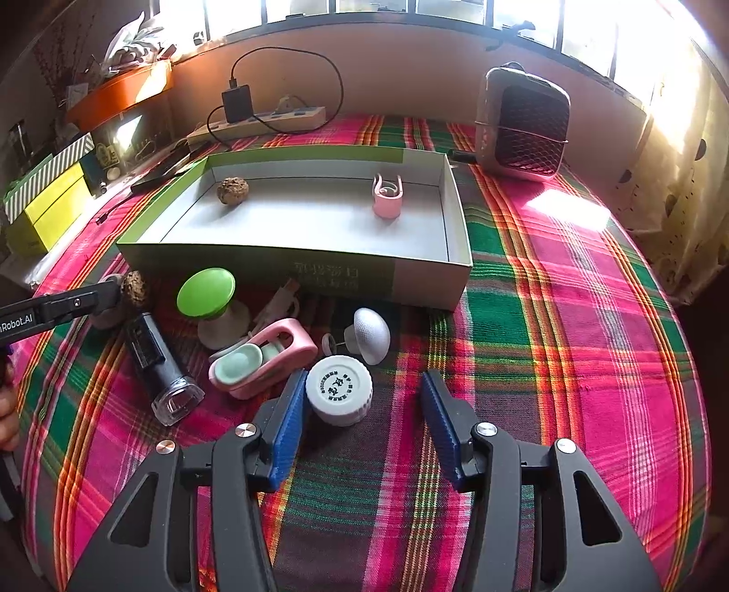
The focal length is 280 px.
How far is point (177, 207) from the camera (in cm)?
20.9
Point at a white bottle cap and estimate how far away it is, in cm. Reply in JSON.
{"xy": [337, 383], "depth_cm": 10.9}
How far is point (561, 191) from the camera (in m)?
0.274
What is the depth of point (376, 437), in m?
0.112
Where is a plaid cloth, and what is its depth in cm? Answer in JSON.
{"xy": [563, 338], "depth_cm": 14.0}
